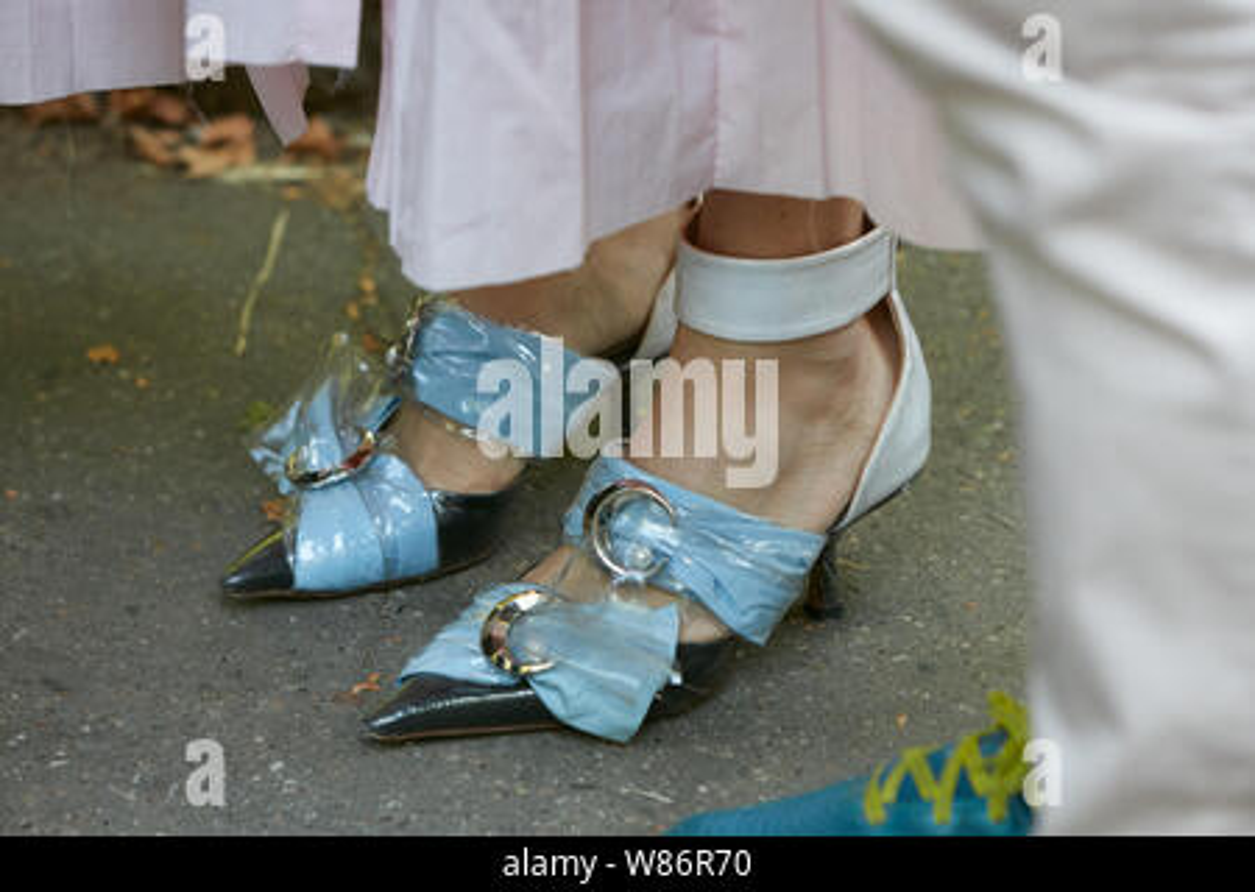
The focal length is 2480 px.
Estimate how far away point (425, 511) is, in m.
1.061
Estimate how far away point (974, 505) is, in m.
1.160
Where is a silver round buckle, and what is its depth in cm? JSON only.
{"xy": [603, 528], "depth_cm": 97.7}
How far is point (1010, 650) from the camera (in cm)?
103.6
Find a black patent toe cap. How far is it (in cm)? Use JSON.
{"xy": [455, 712], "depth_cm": 95.5}
